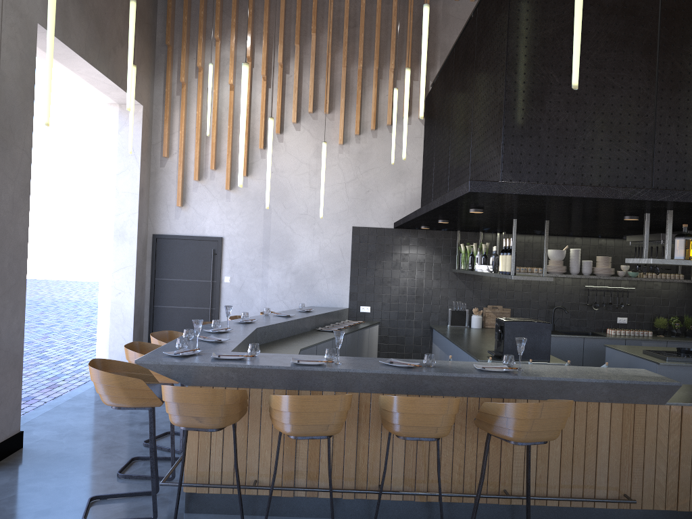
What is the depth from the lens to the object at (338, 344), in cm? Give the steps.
Opposite edges: (339, 329), (339, 364)
Actual size parallel to the image plane ≈ 24.5 cm
Size in pixels = 364 - 329 = 35 px
Focal length ≈ 600 px
Distance = focal length × actual size / size in pixels = 600 × 24.5 / 35 = 420.0 cm
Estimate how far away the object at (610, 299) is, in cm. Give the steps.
Opposite edges: (610, 290), (610, 307)
Actual size parallel to the image plane ≈ 24.9 cm
Size in pixels = 307 - 290 = 17 px
Distance = focal length × actual size / size in pixels = 600 × 24.9 / 17 = 878.8 cm
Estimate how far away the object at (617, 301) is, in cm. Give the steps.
Opposite edges: (617, 290), (618, 310)
Actual size parallel to the image plane ≈ 30.3 cm
Size in pixels = √((618 - 617)² + (310 - 290)²) = 20 px
Distance = focal length × actual size / size in pixels = 600 × 30.3 / 20 = 909.0 cm
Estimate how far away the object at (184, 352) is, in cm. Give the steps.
Opposite edges: (163, 353), (200, 351)
Actual size parallel to the image plane ≈ 26.6 cm
Size in pixels = √((200 - 163)² + (353 - 351)²) = 37 px
Distance = focal length × actual size / size in pixels = 600 × 26.6 / 37 = 431.4 cm
